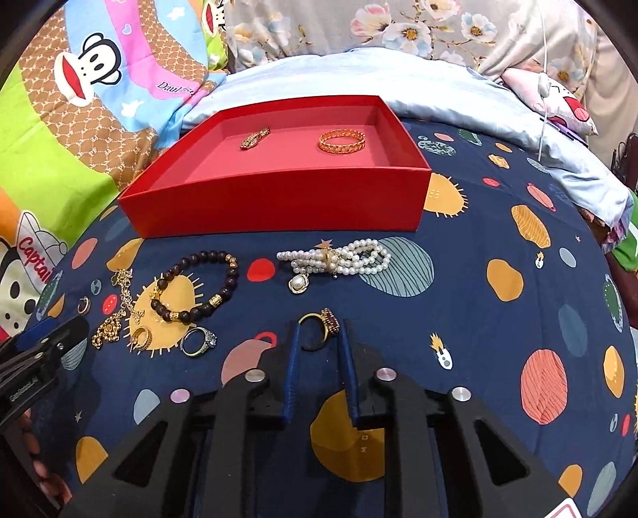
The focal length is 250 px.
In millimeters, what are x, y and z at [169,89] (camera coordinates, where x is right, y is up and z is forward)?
(-376, 444, 405)

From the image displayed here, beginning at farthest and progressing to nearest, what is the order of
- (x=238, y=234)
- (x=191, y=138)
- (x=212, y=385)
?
(x=191, y=138) > (x=238, y=234) > (x=212, y=385)

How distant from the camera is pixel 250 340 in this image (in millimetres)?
129

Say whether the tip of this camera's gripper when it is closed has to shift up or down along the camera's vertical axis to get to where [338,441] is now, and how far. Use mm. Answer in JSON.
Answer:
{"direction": "down", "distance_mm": 43}

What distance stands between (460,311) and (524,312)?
0.172 ft

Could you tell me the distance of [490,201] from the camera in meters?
0.191

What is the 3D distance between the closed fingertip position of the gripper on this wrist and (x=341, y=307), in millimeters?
20

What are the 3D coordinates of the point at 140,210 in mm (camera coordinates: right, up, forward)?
(-149, 48, 161)

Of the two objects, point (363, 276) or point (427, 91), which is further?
point (427, 91)

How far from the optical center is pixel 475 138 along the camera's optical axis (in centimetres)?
30.3

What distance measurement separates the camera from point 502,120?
0.299m

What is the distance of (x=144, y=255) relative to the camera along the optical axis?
0.178 m

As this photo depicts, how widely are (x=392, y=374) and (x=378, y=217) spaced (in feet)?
0.361

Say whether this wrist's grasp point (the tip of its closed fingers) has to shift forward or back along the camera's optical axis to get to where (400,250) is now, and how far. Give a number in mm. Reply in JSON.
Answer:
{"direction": "forward", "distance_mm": 31}

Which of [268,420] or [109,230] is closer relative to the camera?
[268,420]

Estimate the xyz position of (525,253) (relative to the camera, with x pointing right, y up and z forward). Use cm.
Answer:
(16.7, 1.2, 15.0)

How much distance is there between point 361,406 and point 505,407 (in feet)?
0.307

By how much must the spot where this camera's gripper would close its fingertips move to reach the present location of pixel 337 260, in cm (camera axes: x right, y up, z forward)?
(0.9, 4.1, 1.8)

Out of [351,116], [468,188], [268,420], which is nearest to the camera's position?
[268,420]

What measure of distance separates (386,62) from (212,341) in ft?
3.537

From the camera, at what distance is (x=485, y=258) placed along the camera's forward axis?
150mm

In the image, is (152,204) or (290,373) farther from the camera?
(152,204)

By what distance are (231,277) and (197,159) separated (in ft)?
0.694

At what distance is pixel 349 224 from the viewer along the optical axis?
0.546 ft

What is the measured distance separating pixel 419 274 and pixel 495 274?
6.0cm

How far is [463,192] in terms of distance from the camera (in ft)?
0.658

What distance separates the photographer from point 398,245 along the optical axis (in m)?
0.162
